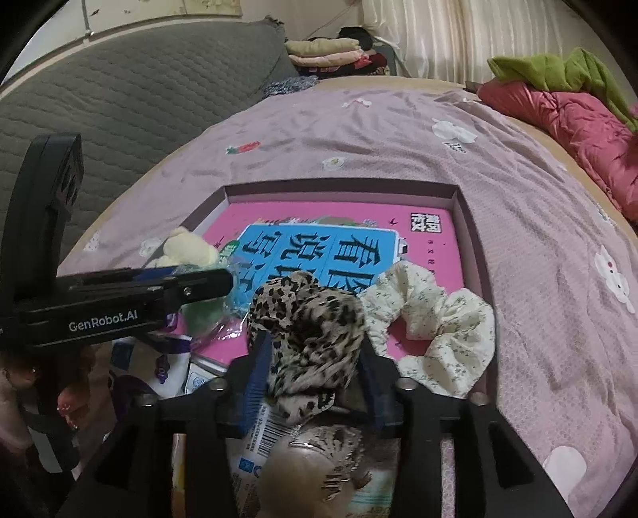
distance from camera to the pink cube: pink cube not visible
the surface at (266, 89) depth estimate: 40.6 in
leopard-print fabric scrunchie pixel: (307, 330)
